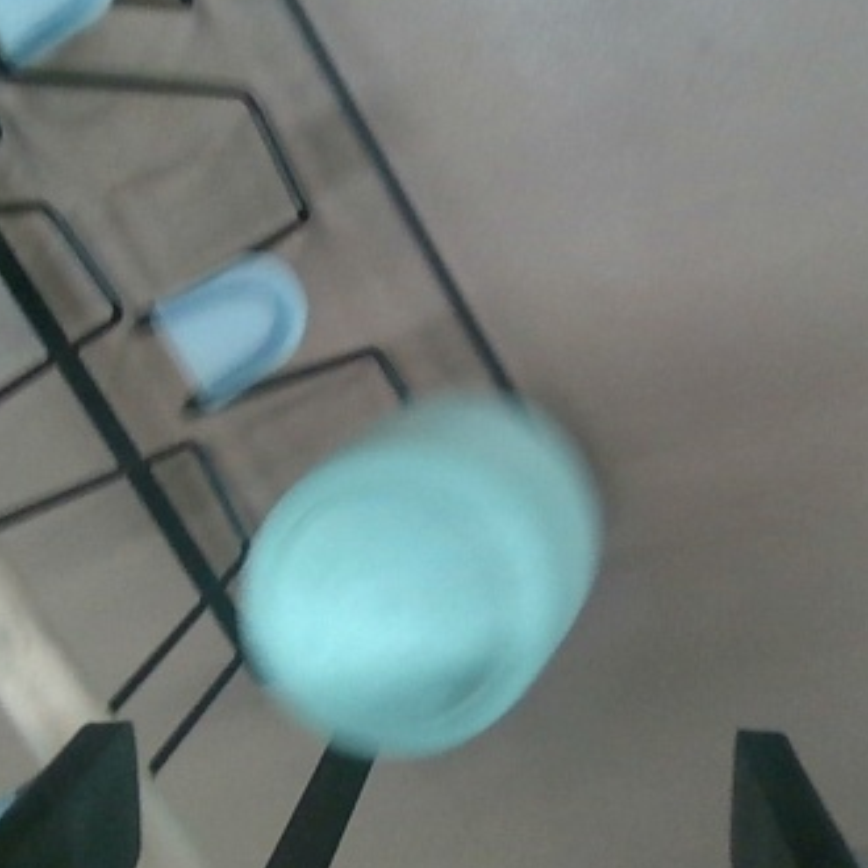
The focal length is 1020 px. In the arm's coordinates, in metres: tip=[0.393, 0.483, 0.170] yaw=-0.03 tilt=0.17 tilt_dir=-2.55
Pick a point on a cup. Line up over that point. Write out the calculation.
Cup: pixel (424, 574)
Spot straight below the gripper: (500, 589)
Gap right in the picture ≈ -0.017 m
Gap up in the picture ≈ 0.002 m
Picture right, in the arm's axes = (cos(yaw), sin(yaw)) = (cos(-0.03), sin(-0.03)) = (1.000, -0.030)
Picture up, in the arm's axes = (-sin(yaw), cos(yaw)) = (0.030, 1.000)
Move = gap right × picture right + gap up × picture up = -0.017 × (1.000, -0.030) + 0.002 × (0.030, 1.000) = (-0.017, 0.003) m
Goal = tip + move = (0.393, 0.483) + (-0.017, 0.003) = (0.376, 0.486) m
Length of the move = √((-0.017)² + 0.003²) = 0.017 m
Lined up to begin with (within 0.02 m)? 0.017 < 0.02, so yes
